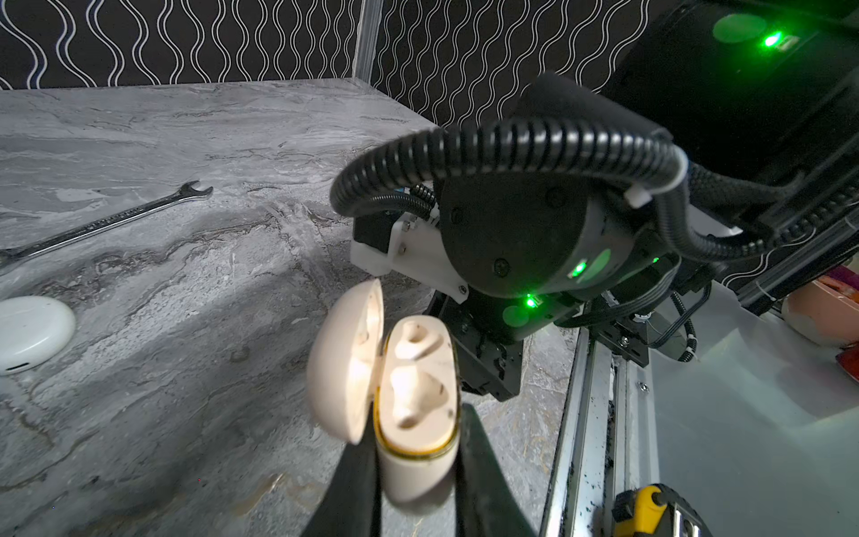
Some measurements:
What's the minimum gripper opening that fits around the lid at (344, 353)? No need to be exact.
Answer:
2 centimeters
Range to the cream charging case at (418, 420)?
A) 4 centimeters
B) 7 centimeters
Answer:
B
